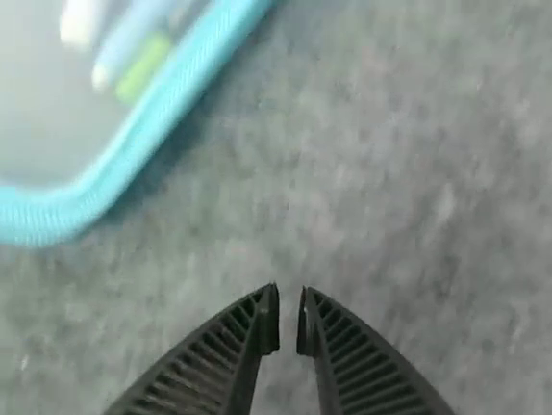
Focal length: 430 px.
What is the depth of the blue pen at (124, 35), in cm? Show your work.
True size ≈ 1.1 cm
Edge pixels: (115, 27), (139, 47)
Apparent size = √((139 − 115)² + (47 − 27)²) = 31 px
Depth = focal length × true size / apparent size = 430 × 1.1 / 31 = 15.3 cm
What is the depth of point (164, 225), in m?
0.145
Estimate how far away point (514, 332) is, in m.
0.160
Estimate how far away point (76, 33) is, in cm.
15.3
